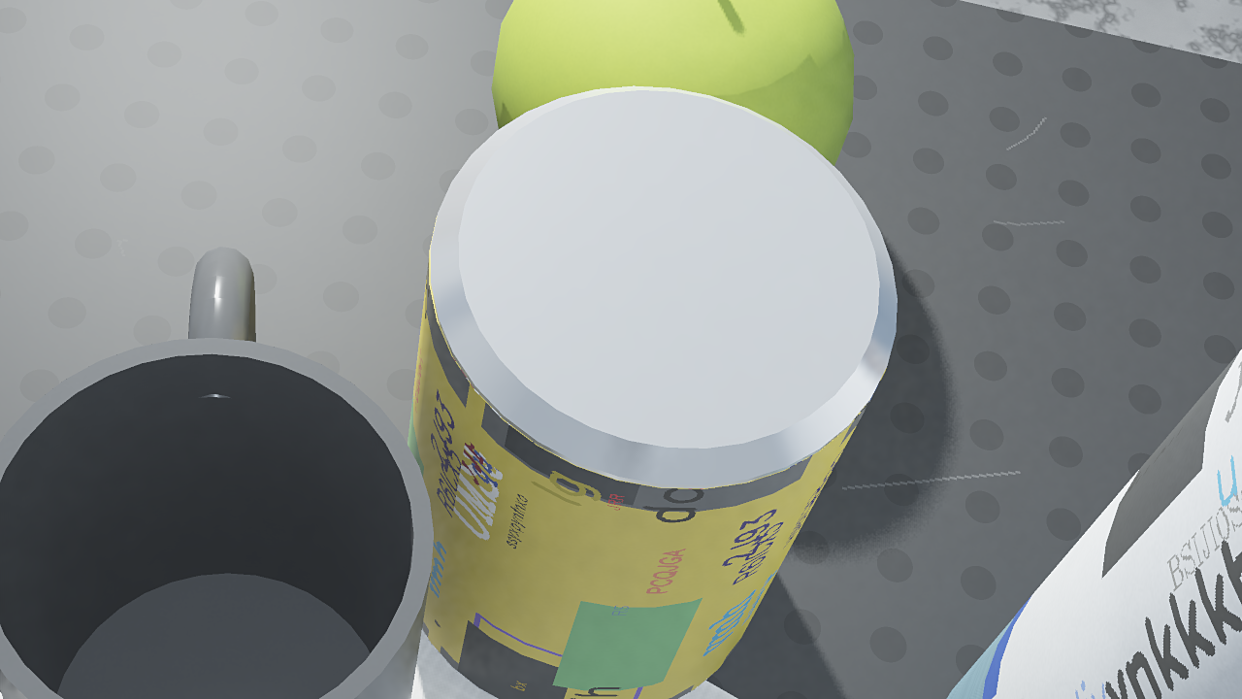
**Question:** What is the depth value of the point at x=524, y=611? Report lengths in centimetres. Tell me briefly.
**Answer:** Estimated at 31.9 cm.

**Question:** Estimate the distance that separates the mug at x=211, y=524 and the point at x=821, y=430. Report lengths in centimetres. Answer in a sentence.
**Answer:** It's about 12.6 cm.

**Question:** The can at x=634, y=385 is how far from the camera? Report lengths in centimetres. Answer in a sentence.
**Answer:** The can at x=634, y=385 sits about 27.4 cm away.

**Question:** For this image, determine the depth of the point at x=570, y=429. Report lengths in centimetres. Tell me briefly.
**Answer:** Roughly 27.0 cm.

